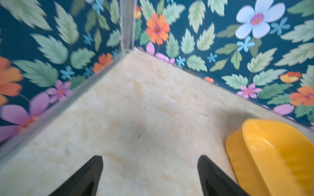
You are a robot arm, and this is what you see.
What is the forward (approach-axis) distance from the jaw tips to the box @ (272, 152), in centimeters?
12.1

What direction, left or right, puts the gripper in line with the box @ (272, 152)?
right

